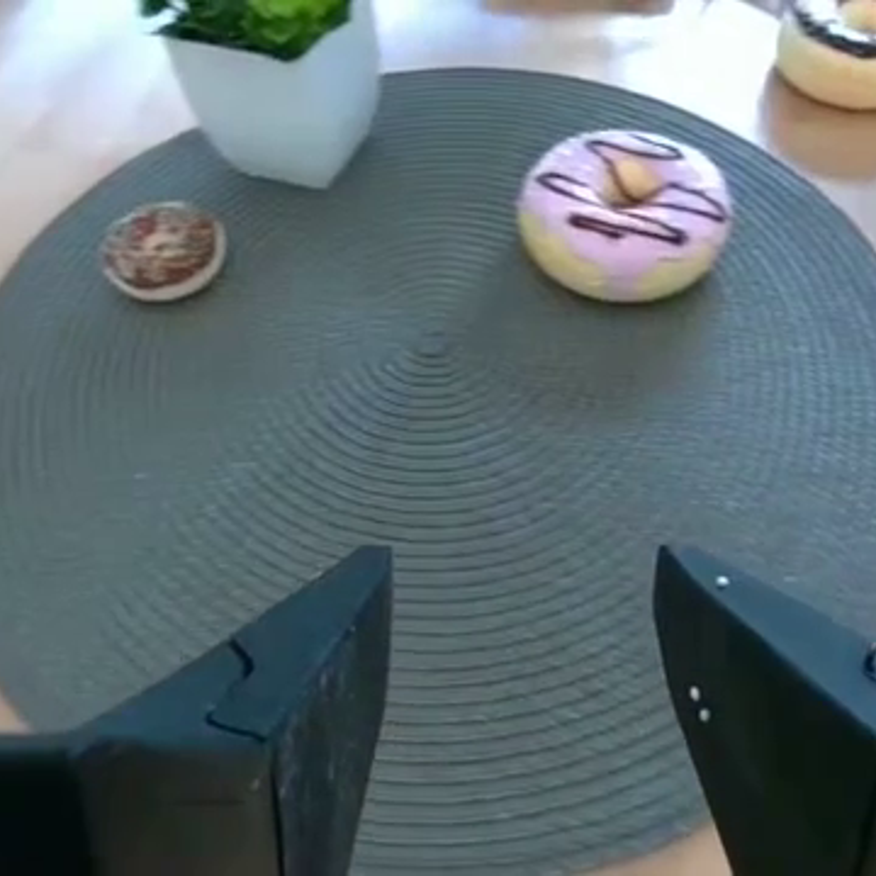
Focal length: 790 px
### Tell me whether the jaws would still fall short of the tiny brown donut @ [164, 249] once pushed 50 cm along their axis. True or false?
false

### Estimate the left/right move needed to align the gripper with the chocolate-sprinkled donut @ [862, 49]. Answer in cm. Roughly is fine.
right 18 cm

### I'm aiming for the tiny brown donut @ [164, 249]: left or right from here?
left

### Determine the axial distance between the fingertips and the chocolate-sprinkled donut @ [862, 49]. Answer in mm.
327 mm

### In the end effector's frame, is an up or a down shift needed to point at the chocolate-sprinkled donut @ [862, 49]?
up

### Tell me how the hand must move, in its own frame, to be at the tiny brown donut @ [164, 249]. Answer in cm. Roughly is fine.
left 13 cm, up 2 cm, forward 23 cm

